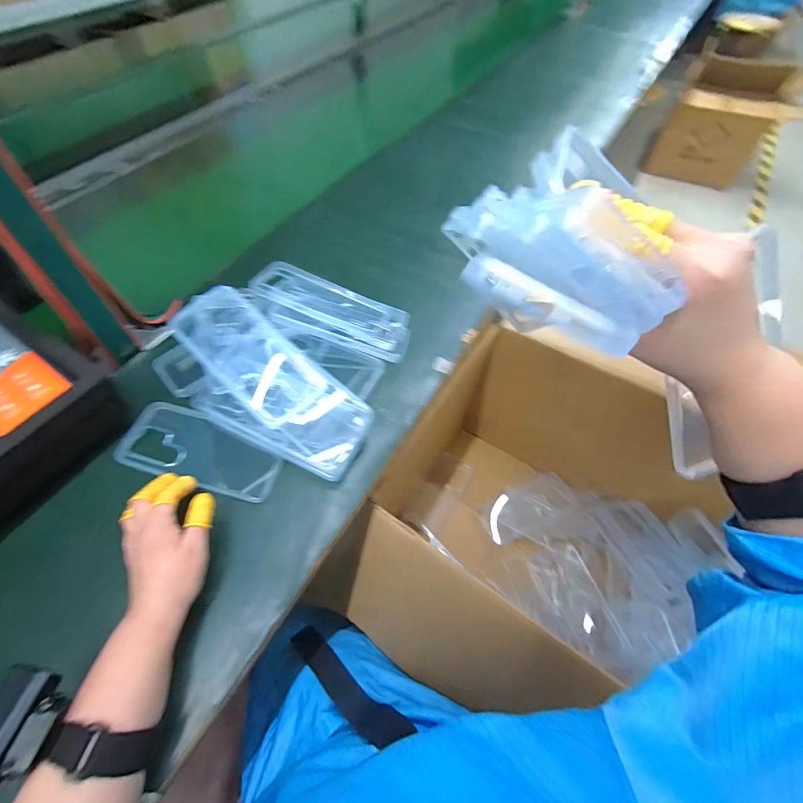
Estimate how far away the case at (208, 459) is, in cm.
42.0
